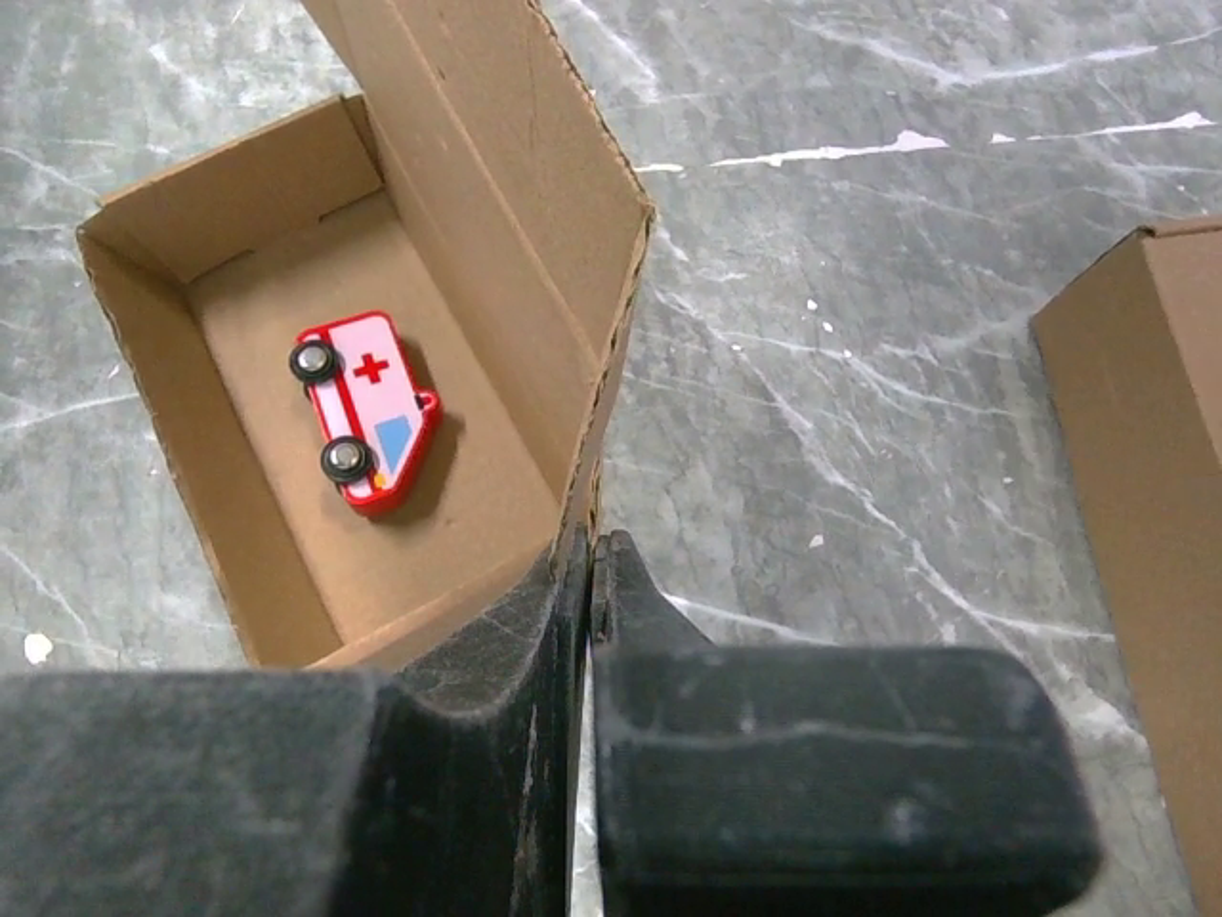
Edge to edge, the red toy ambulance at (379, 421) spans 39 millimeters.
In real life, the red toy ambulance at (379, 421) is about 70 millimeters long.
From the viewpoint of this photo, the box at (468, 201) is 180 millimeters away.
